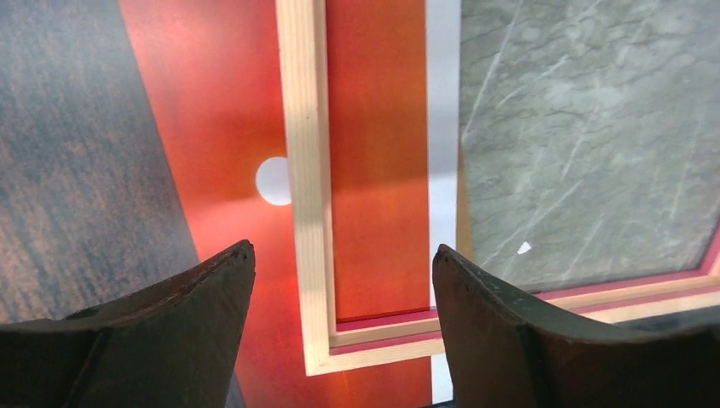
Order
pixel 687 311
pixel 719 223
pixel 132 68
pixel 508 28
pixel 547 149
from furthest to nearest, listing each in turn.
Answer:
1. pixel 687 311
2. pixel 719 223
3. pixel 547 149
4. pixel 508 28
5. pixel 132 68

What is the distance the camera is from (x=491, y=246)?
242 millimetres

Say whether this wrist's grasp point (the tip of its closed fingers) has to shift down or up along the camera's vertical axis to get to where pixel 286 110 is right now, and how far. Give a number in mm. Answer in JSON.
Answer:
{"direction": "up", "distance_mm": 59}

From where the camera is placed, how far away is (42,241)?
18.0 centimetres

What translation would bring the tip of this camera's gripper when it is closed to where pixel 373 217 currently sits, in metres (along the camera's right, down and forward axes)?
(0.014, -0.011, 0.060)

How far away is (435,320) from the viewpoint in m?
0.241

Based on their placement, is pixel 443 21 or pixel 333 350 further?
pixel 333 350

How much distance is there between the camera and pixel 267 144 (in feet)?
0.598

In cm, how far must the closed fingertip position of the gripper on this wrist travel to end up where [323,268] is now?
4.8

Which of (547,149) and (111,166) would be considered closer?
(111,166)

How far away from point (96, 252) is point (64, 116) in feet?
0.226

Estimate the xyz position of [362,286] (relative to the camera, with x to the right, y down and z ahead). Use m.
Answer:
(0.002, 0.050, 0.228)

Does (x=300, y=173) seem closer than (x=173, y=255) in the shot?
Yes

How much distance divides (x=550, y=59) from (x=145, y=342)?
0.221 m

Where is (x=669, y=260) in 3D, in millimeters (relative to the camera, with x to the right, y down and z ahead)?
(243, 42, 283)

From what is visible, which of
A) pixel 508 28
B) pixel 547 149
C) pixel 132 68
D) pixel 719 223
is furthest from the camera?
pixel 719 223

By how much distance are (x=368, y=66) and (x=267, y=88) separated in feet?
0.163

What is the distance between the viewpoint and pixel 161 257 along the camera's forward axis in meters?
0.195

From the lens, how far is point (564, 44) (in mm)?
196

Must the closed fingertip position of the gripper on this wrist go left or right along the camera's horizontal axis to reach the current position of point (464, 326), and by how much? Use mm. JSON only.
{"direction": "right", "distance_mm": 36}

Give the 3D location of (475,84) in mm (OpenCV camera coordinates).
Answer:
(63, -65, 196)

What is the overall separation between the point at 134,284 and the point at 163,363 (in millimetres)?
143

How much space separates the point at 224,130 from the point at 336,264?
0.319 feet

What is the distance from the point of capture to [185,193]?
18.4cm

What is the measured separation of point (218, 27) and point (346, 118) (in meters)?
0.070

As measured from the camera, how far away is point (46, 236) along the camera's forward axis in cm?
17.9

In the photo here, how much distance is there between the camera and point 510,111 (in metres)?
0.206
